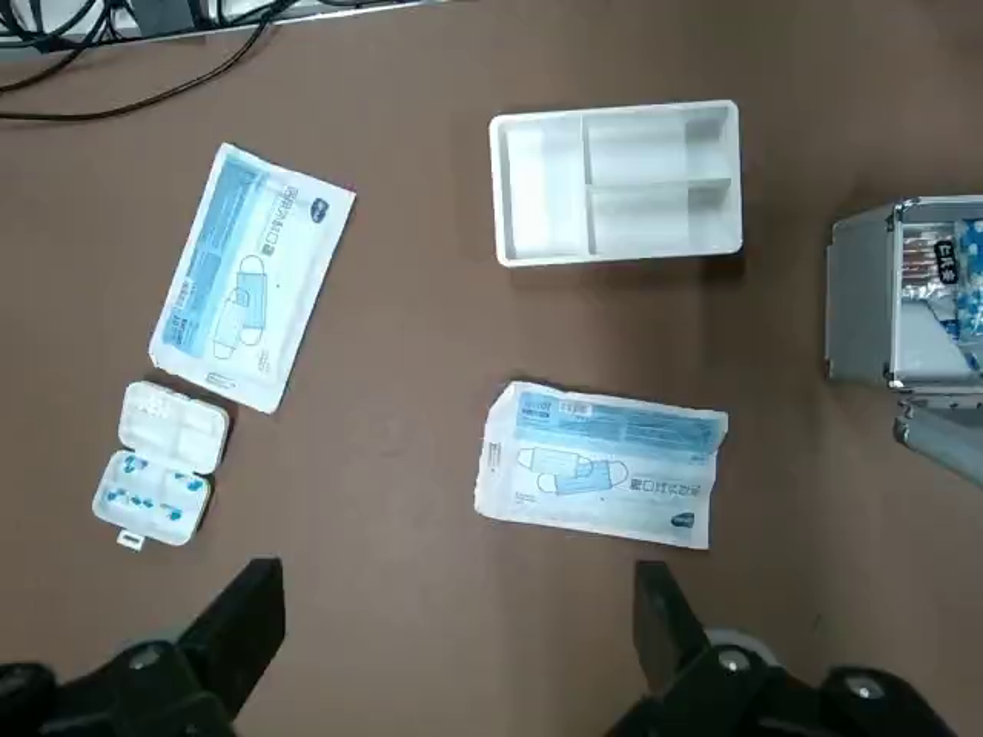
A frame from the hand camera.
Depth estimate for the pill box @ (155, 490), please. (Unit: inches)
24.7 in
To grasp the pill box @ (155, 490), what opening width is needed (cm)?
10.9 cm
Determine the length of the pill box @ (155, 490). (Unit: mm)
174 mm
